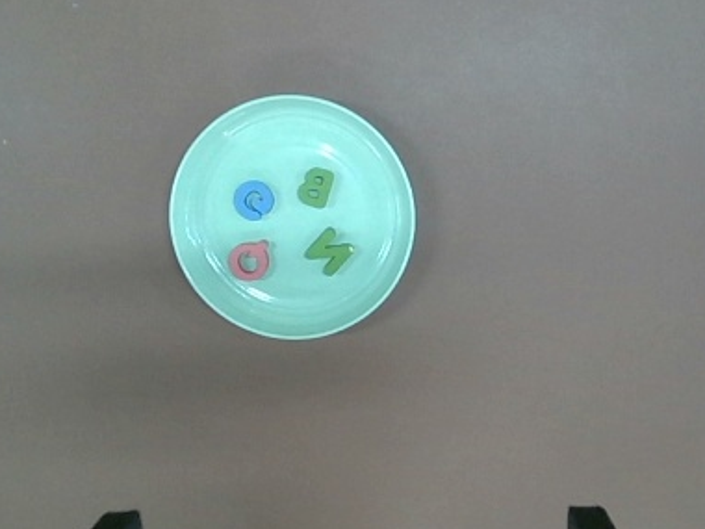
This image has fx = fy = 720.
- Compute the depth of the spot at 681,481 in camera coordinates.
- 62.1 cm
- please estimate depth for the spot at 615,147
- 57.8 cm
- What is the depth value of the spot at 583,461?
- 62.5 cm
- What's the distance from my viewpoint to the spot at 193,464?
- 65.1 cm
